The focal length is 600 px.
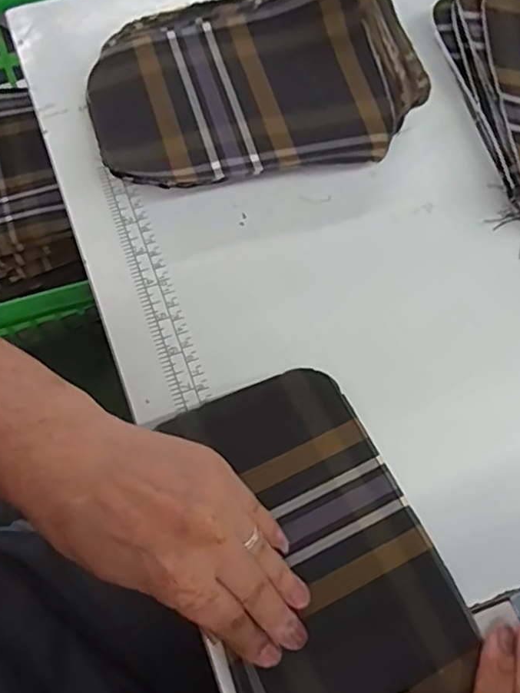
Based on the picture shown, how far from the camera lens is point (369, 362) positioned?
375 millimetres

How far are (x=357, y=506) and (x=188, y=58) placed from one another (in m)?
0.33

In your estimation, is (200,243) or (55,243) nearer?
(200,243)

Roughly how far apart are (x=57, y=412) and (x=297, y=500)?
0.14m

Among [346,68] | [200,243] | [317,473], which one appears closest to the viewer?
[317,473]

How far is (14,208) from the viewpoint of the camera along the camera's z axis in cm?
59.1

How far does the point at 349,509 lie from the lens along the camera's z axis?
0.33 m

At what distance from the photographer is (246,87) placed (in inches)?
16.88

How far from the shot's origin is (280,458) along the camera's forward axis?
0.34 m

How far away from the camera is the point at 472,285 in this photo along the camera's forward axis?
40.6cm

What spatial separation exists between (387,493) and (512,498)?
7.4 centimetres

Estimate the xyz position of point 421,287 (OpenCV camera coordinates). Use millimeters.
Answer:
(104, -37, 402)

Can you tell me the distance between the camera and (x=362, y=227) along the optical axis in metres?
0.42

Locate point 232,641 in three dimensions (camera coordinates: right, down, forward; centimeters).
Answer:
(-1.3, 14.2, 27.8)

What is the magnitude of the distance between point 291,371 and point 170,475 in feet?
0.42

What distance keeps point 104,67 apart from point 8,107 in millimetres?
264

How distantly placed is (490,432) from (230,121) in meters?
0.26

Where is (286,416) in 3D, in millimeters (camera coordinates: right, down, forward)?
(15, 42, 352)

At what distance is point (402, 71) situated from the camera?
469 millimetres

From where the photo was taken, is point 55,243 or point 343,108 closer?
point 343,108

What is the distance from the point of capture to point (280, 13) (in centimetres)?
45.7

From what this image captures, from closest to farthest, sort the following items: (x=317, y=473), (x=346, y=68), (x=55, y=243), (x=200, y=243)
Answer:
(x=317, y=473) → (x=200, y=243) → (x=346, y=68) → (x=55, y=243)

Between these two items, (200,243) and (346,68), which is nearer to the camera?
(200,243)
